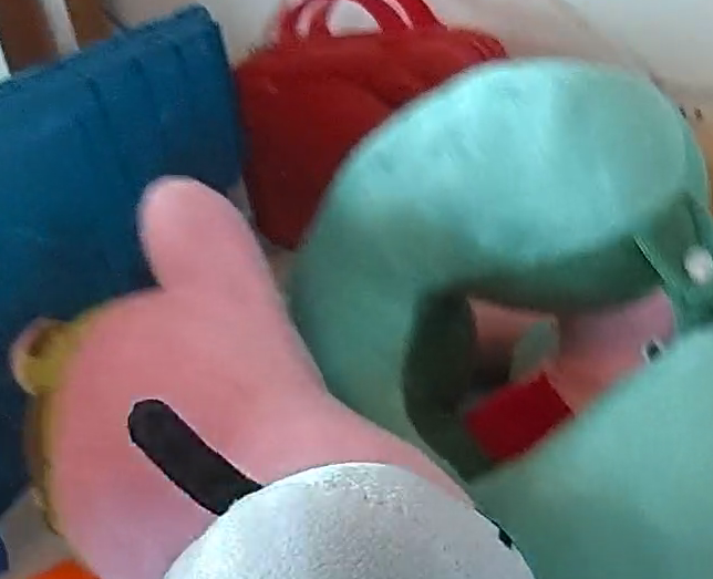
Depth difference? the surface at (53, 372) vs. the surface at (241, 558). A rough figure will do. 20cm
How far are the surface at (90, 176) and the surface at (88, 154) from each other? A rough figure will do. 2cm
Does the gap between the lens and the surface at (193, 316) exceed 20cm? yep
